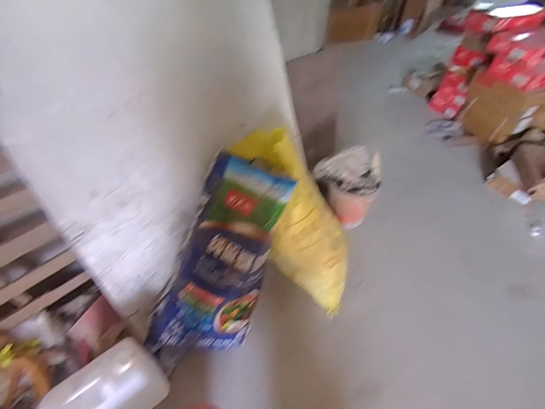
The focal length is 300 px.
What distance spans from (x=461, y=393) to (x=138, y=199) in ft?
5.808

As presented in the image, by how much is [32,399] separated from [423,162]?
9.466 ft

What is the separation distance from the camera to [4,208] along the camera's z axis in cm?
114.6

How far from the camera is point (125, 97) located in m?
1.147

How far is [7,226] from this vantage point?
1.337 m

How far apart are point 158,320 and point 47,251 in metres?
0.583

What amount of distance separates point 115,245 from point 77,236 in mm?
146

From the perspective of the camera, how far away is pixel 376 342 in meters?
1.624

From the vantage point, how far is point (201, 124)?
1.393 metres

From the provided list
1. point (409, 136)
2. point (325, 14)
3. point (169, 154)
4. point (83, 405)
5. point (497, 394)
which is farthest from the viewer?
point (409, 136)

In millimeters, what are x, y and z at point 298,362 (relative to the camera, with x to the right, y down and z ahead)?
(136, 828, 1586)

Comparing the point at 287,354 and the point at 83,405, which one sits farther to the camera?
the point at 287,354

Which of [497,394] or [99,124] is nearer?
[99,124]

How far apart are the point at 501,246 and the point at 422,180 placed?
744 mm

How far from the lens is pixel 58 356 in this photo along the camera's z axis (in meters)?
1.387

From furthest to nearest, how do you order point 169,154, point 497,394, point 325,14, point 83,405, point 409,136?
point 409,136 → point 325,14 → point 497,394 → point 169,154 → point 83,405

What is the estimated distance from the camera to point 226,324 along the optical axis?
1256 millimetres

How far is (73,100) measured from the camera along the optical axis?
102.3 centimetres

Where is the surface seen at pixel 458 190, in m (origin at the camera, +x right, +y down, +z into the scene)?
(1.481, -0.111, 2.402)

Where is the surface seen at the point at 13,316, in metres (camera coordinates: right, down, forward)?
(-1.187, 0.511, 1.381)

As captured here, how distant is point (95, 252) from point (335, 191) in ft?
4.137

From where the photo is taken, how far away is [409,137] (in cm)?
258.1

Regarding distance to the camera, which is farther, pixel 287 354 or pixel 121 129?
pixel 287 354
